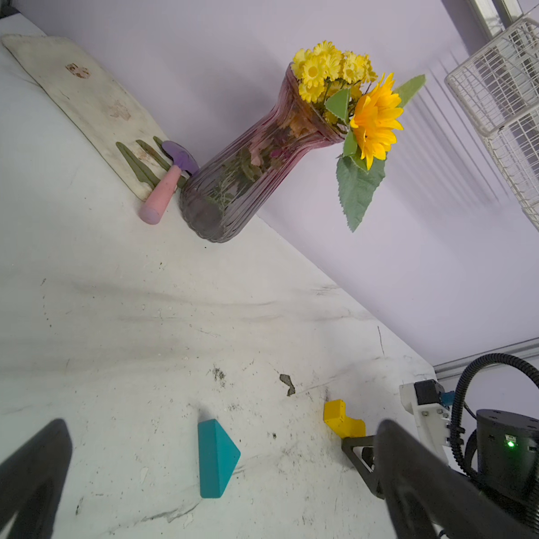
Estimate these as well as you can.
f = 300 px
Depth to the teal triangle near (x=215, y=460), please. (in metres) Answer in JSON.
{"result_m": 0.275}
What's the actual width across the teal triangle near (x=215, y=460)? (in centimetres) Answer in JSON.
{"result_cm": 3.9}
